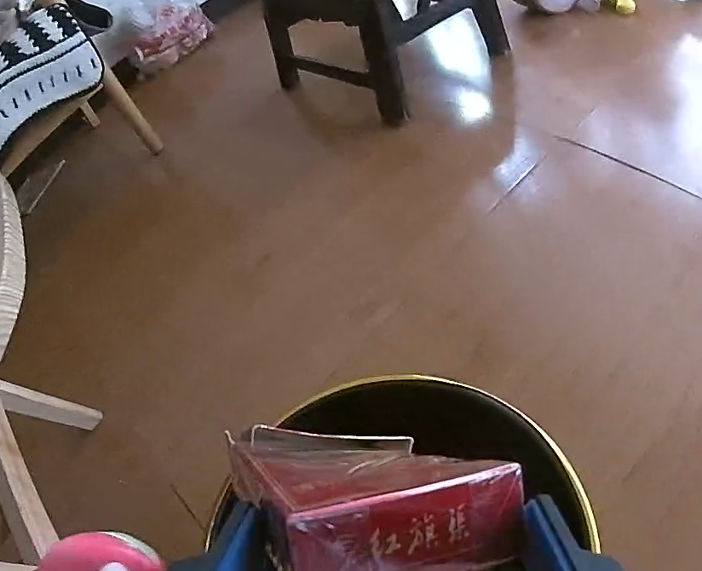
- Which one is more in the foreground, the surface at (404, 27) or the surface at (693, 165)? Tell me briefly.
- That would be the surface at (693, 165).
- Find the real distance, not the image one, between the surface at (389, 36) and the surface at (436, 50). [metres] A rough figure will do. Tell me briefly.
- roughly 0.32 m
- Not the pixel distance, the real one: how far is the surface at (693, 165) from the surface at (404, 27)? [metres] A rough figure will do. Tell me briefly.
- That's roughly 0.54 m.
- Depth to the surface at (389, 36), please. [metres] A rough figure will do. Tell me briefly.
- Roughly 0.85 m.
- How far back from the lens is the surface at (669, 115)? [metres] A rough figure will do. Tell me briefly.
- Depth: 0.78 m.
- Find out if the surface at (310, 112) is farther than 1.9 m from the camera
Write 1 for yes and 0 for no.
- 0
- Measure the straight-line distance from the surface at (93, 468) to the surface at (310, 112). [metres] A rough figure will do. Tell me briefly.
- Around 0.82 m.
